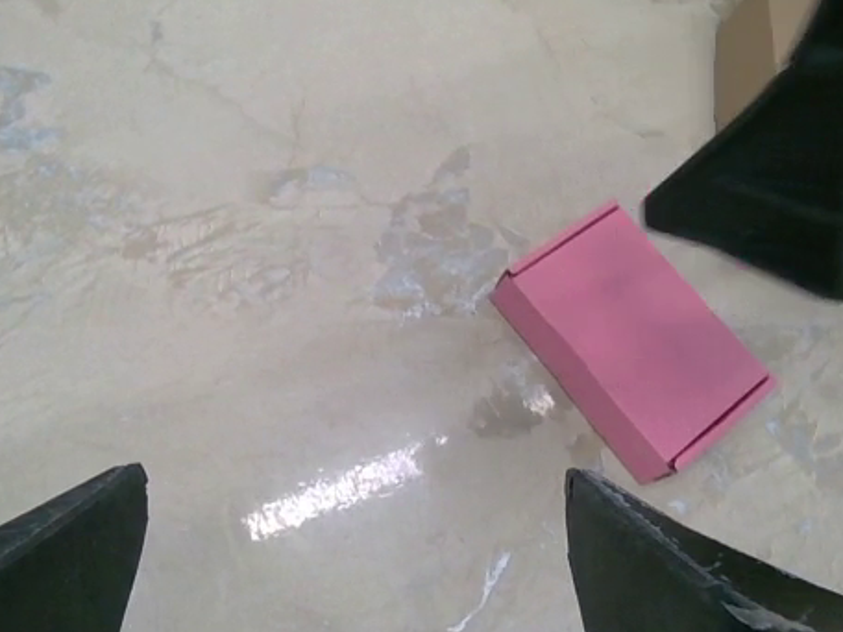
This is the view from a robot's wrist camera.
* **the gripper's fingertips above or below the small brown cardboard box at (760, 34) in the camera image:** below
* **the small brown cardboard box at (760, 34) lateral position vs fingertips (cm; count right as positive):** 23
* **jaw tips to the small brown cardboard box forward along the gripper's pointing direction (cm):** 36
